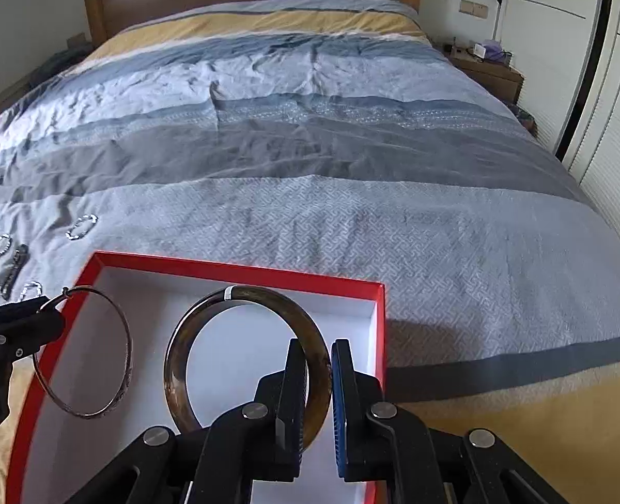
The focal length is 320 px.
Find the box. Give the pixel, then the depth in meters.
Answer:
[378, 328], 0.162 meters

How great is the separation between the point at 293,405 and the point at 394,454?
0.032 metres

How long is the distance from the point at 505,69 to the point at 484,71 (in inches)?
5.42

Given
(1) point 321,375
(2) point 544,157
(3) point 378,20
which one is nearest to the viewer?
(1) point 321,375

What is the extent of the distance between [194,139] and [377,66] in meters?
0.471

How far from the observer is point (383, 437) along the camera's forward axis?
69 millimetres

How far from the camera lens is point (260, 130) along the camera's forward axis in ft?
1.240

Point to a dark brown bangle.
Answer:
(174, 354)

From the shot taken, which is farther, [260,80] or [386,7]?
[386,7]

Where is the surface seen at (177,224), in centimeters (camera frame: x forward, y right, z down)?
(26.4, -11.7, -2.5)

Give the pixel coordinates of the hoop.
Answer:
(125, 328)

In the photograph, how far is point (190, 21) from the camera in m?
1.017

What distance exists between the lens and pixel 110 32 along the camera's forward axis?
126.9 centimetres

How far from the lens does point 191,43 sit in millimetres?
918

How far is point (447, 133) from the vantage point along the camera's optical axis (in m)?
0.382

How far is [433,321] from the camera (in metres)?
0.196

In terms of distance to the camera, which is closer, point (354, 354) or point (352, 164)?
point (354, 354)

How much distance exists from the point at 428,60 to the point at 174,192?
75.1 centimetres

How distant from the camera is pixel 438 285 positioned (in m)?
0.214

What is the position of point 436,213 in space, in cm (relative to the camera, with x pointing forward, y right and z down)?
(26.2, 11.1, -3.5)
